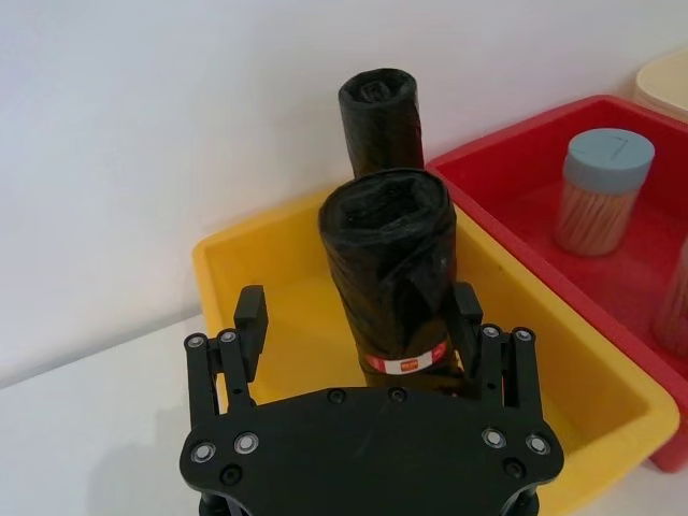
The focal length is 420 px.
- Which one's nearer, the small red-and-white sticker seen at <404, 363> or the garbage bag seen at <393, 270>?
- The garbage bag
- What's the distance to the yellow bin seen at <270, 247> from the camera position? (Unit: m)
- About 0.325 metres
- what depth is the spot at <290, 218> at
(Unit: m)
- About 0.317 metres
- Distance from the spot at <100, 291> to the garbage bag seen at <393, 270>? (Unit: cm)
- About 25.6 centimetres
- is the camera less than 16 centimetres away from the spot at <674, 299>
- No
